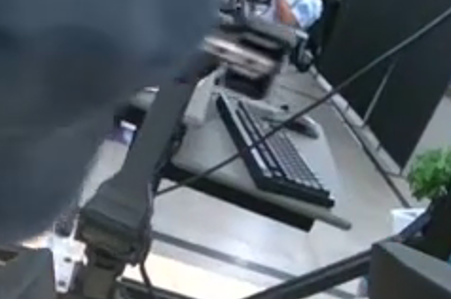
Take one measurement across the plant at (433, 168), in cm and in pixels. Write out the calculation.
True size ≈ 15.6 cm
Edge pixels: (419, 200), (442, 148)
Apparent size = √((442 − 419)² + (200 − 148)²) = 57 px
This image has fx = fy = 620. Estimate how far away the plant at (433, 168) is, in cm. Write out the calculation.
Depth = focal length × true size / apparent size = 620 × 15.6 / 57 = 169.7 cm
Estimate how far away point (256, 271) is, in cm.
273.5
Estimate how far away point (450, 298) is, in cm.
8.2
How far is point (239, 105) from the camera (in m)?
1.459
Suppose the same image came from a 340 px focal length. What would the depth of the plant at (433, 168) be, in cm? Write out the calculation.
Depth = focal length × true size / apparent size = 340 × 15.6 / 57 = 93.1 cm
